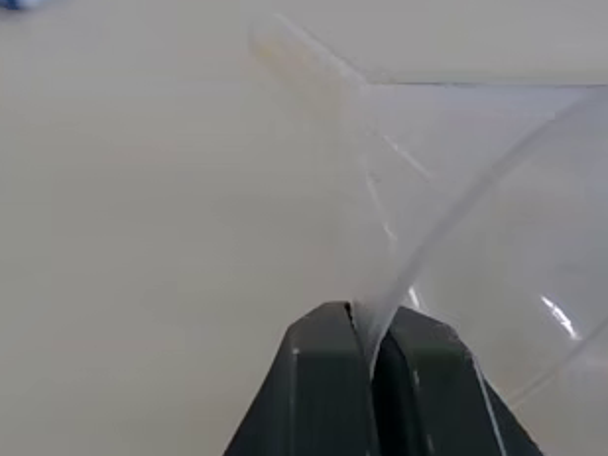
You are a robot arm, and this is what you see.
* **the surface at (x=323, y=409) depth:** 67 mm
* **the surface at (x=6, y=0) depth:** 520 mm
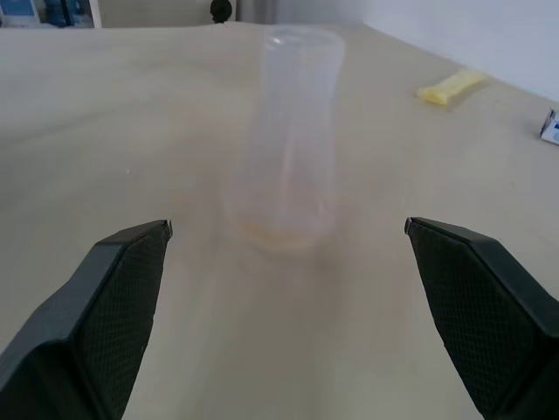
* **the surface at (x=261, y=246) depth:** 252 mm
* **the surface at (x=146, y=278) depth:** 82 mm
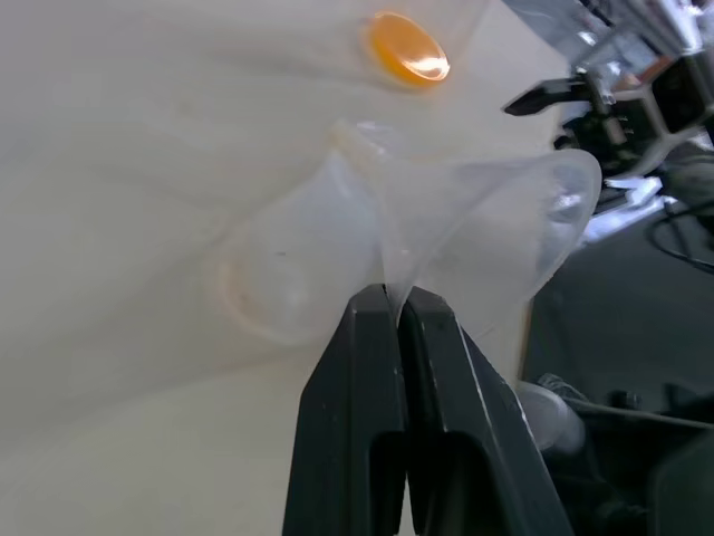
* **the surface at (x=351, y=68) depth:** 400 mm
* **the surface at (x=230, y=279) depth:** 259 mm
